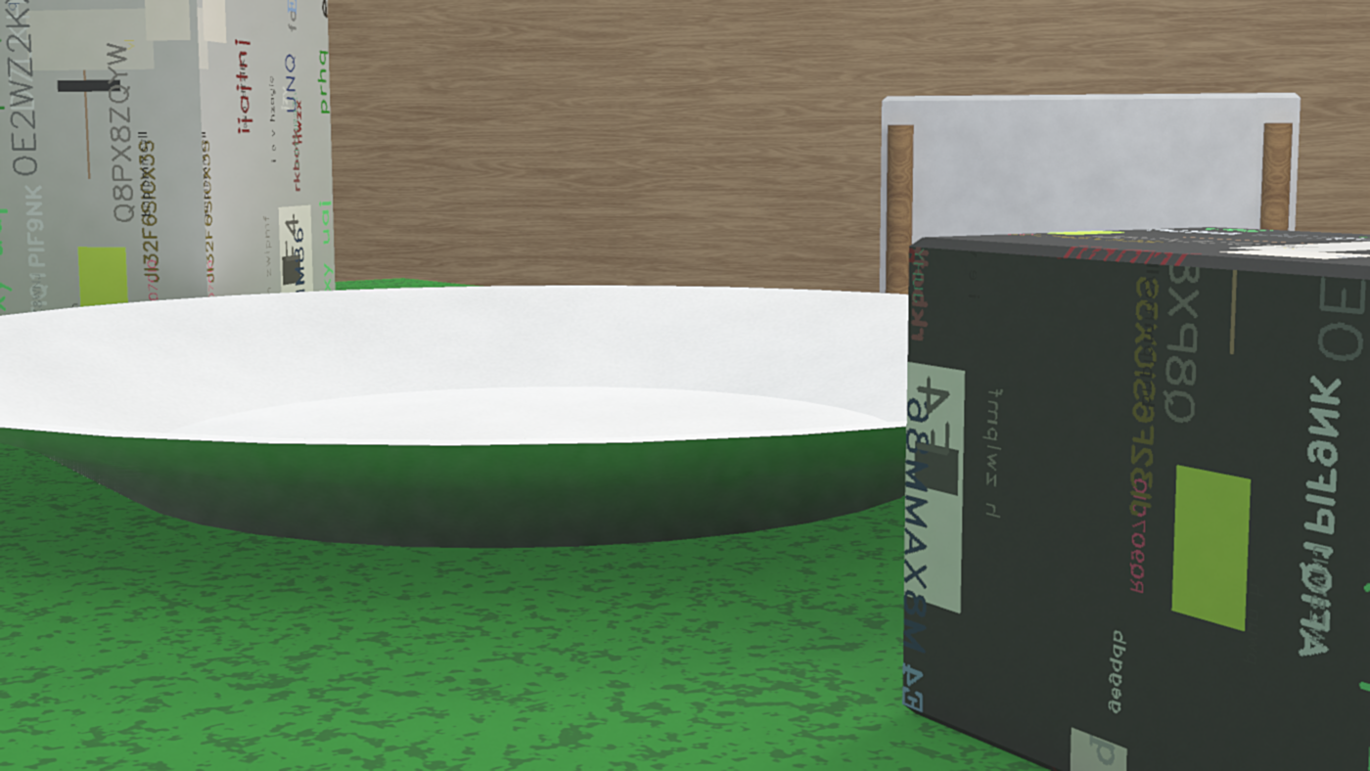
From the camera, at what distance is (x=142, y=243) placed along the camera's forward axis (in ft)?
1.19

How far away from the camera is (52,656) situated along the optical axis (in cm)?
17.6

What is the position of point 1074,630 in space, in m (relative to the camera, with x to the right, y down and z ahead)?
(0.030, 0.019, 0.138)

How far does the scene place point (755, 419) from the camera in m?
0.30

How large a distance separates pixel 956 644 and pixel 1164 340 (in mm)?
35

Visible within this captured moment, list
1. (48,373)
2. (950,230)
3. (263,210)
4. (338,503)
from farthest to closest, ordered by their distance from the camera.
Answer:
(950,230) > (263,210) > (48,373) > (338,503)

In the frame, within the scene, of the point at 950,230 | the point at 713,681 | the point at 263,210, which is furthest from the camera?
the point at 950,230

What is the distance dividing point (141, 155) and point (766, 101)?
11.427ft

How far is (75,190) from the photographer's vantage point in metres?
0.36

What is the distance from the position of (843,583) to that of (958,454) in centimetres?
5.9

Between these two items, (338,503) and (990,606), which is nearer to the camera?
(990,606)

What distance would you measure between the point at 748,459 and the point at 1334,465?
87 millimetres

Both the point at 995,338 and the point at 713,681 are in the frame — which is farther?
the point at 713,681

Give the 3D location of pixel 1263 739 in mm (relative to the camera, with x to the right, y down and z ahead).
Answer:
(40, 24, 123)

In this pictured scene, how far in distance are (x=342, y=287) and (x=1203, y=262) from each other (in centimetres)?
54.2

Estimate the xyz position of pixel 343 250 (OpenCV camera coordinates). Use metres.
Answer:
(-0.769, -0.303, 4.048)

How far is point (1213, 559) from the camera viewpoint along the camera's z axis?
0.413ft

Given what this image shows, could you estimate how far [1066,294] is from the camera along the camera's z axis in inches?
5.37

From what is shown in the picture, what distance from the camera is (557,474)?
0.643ft

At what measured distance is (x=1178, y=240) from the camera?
0.15m

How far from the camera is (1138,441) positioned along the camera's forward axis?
0.430 ft

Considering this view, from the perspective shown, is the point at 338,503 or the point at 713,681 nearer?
the point at 713,681

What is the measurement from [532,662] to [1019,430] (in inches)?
2.23
